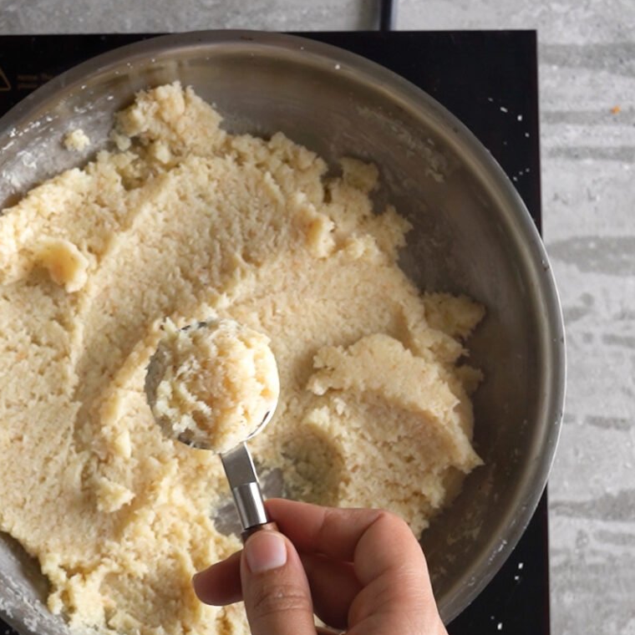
- I need to know which is nearer the camera, the metal scoop at <231, 458> or the surface at <581, 10>.
- the metal scoop at <231, 458>
- Report the point-to-point distance between the metal scoop at <231, 458> and the surface at <419, 486>. Roughly is fine. Spell it out.
- seven centimetres
- depth from camera for the surface at <208, 200>
Roughly is fine. Spell it out.
- forty-seven centimetres
- Give the depth of the surface at <309, 467> relative to the camera. Roughly is fine. Spell it out.
- forty-eight centimetres
- Let me know the depth of the surface at <419, 486>. Roughly is fine. Spell it out.
- forty-six centimetres
